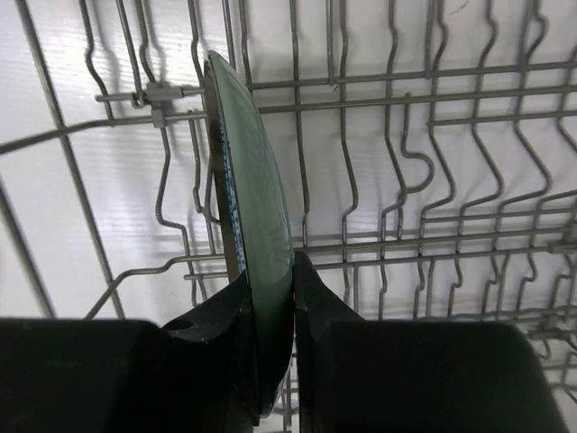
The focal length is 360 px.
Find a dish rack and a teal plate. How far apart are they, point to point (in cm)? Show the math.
Dish rack: pixel (457, 230), depth ≈ 26.2 cm
Teal plate: pixel (255, 227), depth ≈ 11.1 cm
Difference in the image plane ≈ 13.3 cm
Depth difference = 26.2 - 11.1 = 15.1 cm
Distance = √(difference in the image plane² + depth difference²) = √(13.3² + 15.1²) = 20.1 cm
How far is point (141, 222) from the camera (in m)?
0.254
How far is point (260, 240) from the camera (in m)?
0.111
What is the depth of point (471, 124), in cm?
23.1
